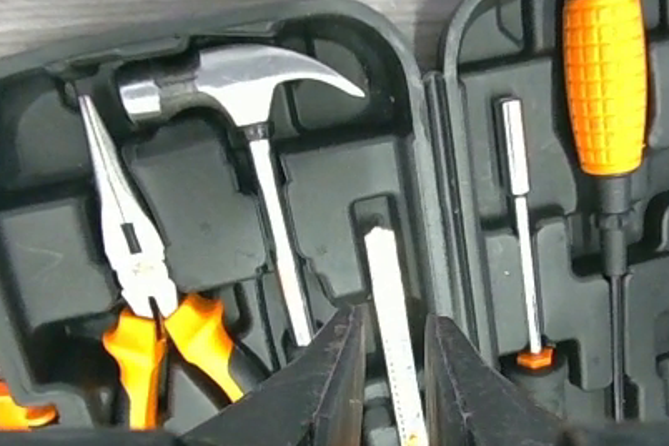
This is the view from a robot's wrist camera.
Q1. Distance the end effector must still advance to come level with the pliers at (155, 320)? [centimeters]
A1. 4.0

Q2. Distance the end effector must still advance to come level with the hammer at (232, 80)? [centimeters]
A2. 8.5

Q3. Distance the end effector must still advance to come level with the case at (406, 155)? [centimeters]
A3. 7.7

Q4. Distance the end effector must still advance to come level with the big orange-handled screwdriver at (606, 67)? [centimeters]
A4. 10.4

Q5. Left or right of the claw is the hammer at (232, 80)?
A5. left

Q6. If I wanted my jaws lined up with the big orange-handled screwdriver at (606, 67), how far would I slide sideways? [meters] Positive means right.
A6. +0.070

